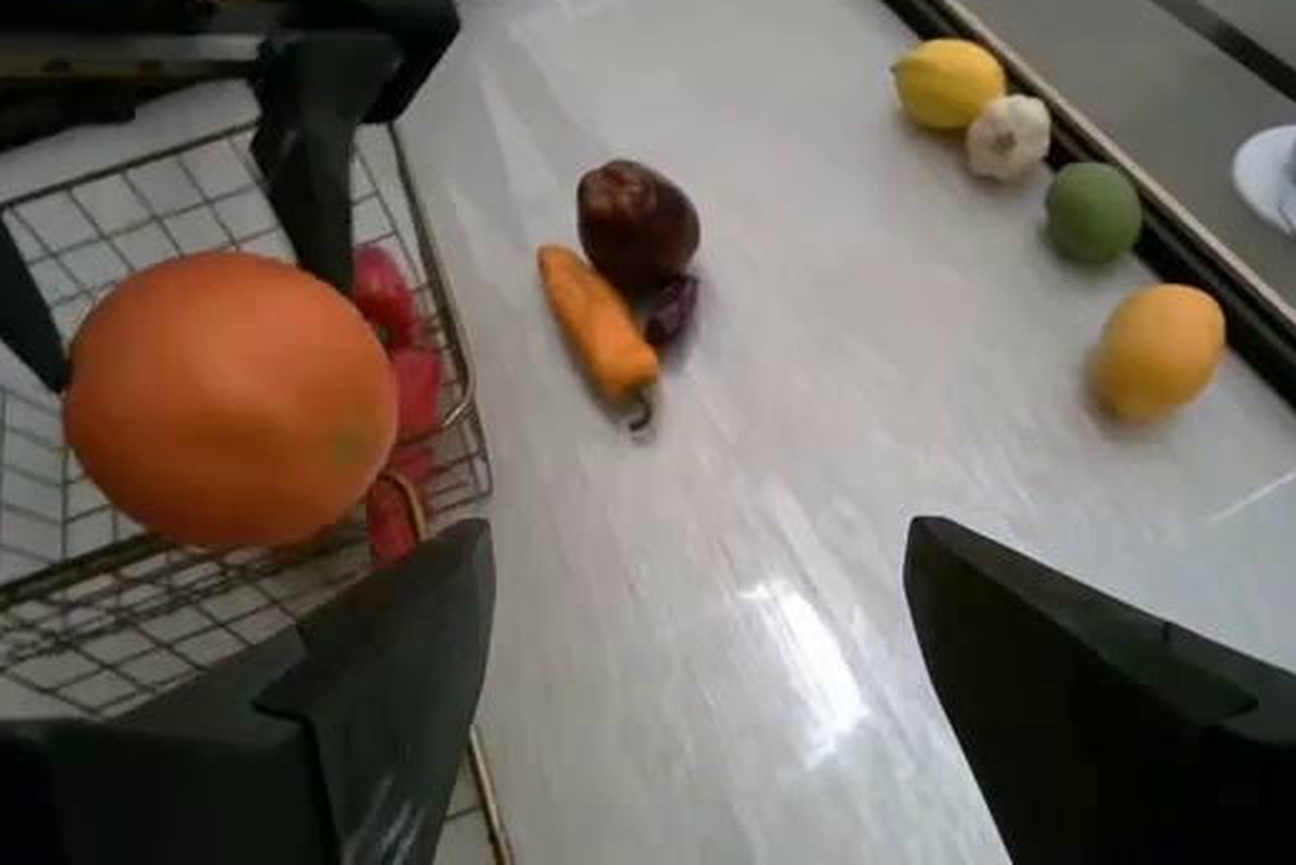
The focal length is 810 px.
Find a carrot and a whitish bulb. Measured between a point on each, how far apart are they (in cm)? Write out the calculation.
Carrot: at (620, 362), depth ≈ 44.1 cm
Whitish bulb: at (1008, 134), depth ≈ 48.7 cm
Offset across the image ≈ 27.3 cm
Depth offset = 48.7 − 44.1 = 4.6 cm
Total distance = √(offset across the image² + depth offset²) = √(27.3² + 4.6²) = 27.7 cm
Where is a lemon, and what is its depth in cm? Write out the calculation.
Position in the image: (948, 73)
Edges: (915, 48), (976, 115)
Apparent size = √((976 − 915)² + (115 − 48)²) = 91 px
True size ≈ 5.9 cm
Depth = focal length × true size / apparent size = 810 × 5.9 / 91 = 52.5 cm
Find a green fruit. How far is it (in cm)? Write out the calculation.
Position in the image: (1094, 201)
Edges: (1094, 164), (1094, 262)
Apparent size = 262 − 164 = 98 px
True size ≈ 5.6 cm
Depth = focal length × true size / apparent size = 810 × 5.6 / 98 = 46.3 cm
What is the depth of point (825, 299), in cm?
48.7
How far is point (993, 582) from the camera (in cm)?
8.4
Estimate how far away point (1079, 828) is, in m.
0.071
